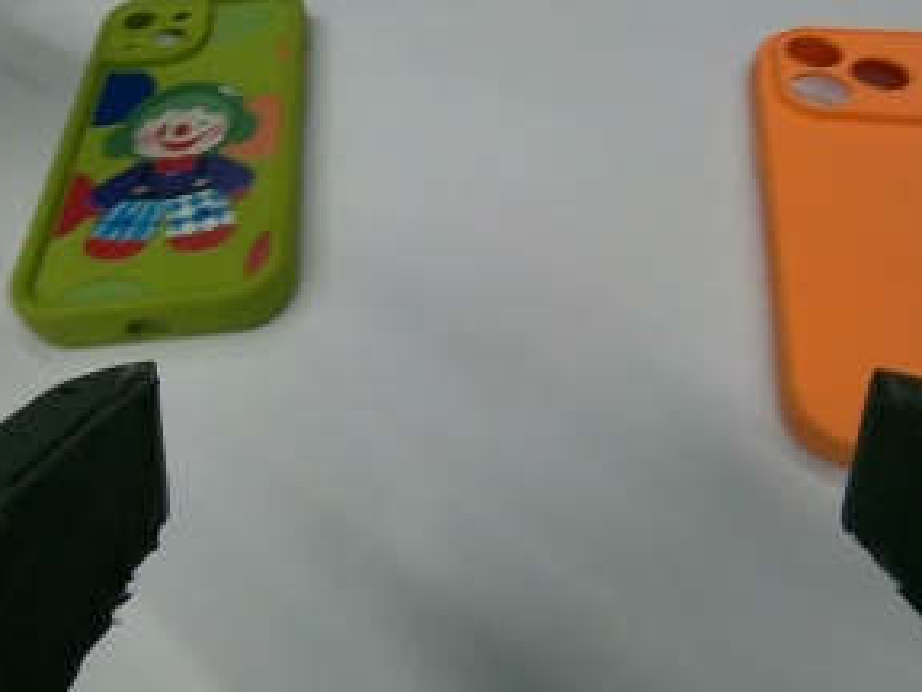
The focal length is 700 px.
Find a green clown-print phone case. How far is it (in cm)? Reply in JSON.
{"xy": [158, 257], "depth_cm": 18.7}
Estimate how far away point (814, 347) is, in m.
0.16
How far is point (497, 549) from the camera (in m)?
0.15
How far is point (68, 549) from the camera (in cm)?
6.7
